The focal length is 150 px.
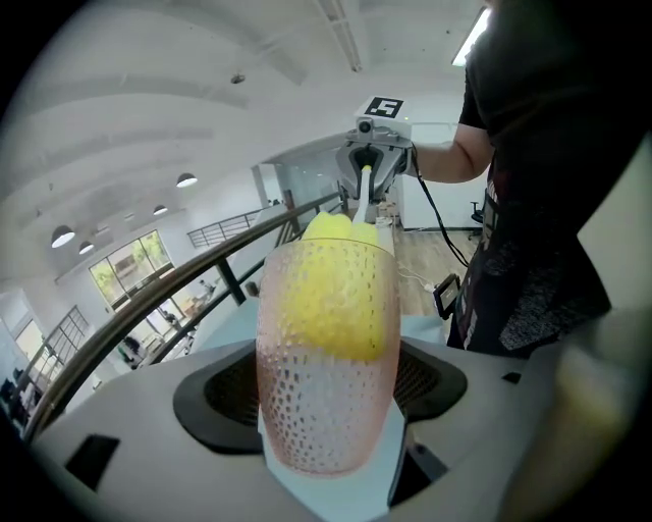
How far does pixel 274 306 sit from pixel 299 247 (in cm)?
3.5

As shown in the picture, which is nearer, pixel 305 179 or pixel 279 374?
pixel 279 374

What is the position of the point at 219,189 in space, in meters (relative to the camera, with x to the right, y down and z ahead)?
(-3.171, -2.251, 3.906)

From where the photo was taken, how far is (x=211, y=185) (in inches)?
152.03

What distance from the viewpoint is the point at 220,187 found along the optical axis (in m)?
3.861

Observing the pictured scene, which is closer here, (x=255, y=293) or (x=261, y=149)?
(x=255, y=293)

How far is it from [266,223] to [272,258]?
1048 mm

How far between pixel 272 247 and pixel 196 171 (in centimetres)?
405.1

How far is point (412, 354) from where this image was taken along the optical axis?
7.6 cm

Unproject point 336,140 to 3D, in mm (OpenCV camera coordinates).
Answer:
(302, -2845, 3005)

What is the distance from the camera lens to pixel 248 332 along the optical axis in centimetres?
52.4

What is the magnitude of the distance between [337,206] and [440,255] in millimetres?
1990

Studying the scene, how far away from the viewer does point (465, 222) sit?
2.645 metres

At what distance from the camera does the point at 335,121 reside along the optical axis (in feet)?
7.929

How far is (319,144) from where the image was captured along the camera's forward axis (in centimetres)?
311.2

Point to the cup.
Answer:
[326, 409]

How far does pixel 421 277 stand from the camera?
5.911 ft

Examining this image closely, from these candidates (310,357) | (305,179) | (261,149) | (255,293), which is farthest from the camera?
(305,179)
